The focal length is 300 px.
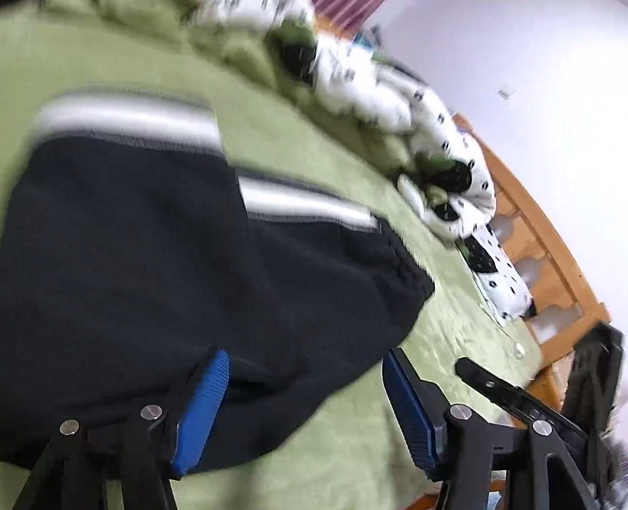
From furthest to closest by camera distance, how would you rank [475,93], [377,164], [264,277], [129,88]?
[475,93] > [377,164] > [129,88] > [264,277]

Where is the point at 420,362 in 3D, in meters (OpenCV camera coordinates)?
(0.147, 0.145, 0.373)

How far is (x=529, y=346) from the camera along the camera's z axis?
2.820 feet

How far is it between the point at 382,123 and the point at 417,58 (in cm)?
160.4

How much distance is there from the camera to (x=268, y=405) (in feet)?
0.60

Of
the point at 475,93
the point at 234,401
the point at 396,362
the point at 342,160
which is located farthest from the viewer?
the point at 475,93

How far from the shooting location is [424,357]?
0.39m

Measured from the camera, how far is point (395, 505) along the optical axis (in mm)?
206

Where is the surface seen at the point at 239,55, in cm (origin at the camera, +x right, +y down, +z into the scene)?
(-17.2, -48.5, 58.9)

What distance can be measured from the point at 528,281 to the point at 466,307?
690mm

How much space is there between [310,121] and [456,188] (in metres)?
0.48

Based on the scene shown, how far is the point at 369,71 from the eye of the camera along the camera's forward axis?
0.69m

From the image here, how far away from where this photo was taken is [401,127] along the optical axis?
29.28 inches

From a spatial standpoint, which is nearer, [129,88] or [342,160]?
[129,88]

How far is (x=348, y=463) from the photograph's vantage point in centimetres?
21.0

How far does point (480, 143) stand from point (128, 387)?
1.66m

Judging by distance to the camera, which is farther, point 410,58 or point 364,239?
point 410,58

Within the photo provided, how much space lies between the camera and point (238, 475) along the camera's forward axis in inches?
5.98

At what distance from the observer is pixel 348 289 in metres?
0.32

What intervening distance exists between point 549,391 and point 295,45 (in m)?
1.26

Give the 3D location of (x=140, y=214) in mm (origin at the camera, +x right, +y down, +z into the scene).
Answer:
(-118, -30, 180)

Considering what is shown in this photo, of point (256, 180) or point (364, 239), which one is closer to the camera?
point (256, 180)

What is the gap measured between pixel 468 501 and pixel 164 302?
18.1 cm
